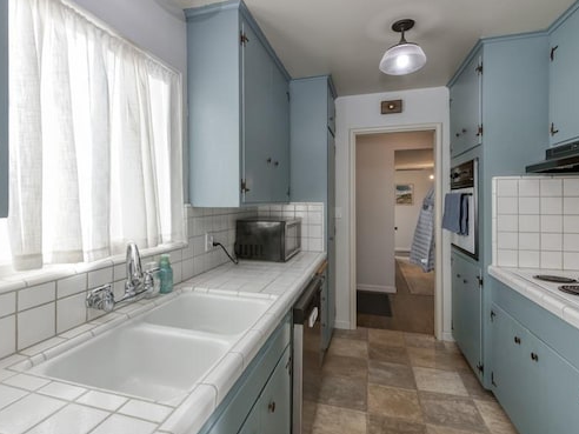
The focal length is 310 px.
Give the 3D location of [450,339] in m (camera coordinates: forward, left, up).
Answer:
(3.08, -1.46, -1.12)

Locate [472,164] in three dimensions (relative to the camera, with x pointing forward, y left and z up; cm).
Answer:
(236, -131, 39)

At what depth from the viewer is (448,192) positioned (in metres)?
2.93

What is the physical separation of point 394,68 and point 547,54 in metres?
1.00

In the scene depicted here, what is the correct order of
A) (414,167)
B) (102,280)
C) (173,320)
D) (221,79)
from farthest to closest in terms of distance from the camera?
(414,167) → (221,79) → (173,320) → (102,280)

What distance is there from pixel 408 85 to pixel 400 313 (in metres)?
2.49

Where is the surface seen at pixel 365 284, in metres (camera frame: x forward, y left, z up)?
(4.74, -1.08, -0.97)

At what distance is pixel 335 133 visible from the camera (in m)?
3.19

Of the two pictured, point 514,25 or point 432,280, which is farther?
point 432,280

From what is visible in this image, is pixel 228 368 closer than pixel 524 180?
Yes

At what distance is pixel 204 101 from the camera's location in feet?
5.62

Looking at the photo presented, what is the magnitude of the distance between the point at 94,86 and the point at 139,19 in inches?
18.5

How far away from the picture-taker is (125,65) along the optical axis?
4.17 feet

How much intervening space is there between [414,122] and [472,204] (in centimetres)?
104

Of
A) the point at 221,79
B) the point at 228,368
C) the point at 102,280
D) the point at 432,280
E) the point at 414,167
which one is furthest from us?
the point at 414,167

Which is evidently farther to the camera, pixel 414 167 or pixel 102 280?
pixel 414 167

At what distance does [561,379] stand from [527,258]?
0.87 m

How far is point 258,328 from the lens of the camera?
1.06m

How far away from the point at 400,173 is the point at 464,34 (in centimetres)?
636

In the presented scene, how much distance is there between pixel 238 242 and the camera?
7.55 ft

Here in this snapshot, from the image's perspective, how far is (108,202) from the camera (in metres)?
1.18

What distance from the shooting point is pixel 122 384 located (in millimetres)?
1049

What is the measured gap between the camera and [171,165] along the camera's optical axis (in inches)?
63.0
